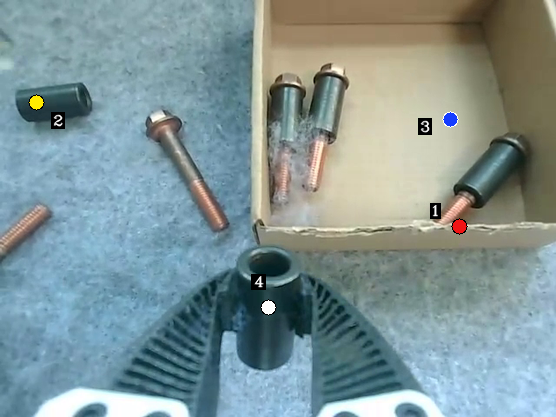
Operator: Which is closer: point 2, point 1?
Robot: point 1
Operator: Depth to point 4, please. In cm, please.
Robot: 11
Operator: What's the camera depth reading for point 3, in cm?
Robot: 23
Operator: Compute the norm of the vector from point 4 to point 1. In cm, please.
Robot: 9
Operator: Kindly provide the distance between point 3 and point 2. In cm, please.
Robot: 24
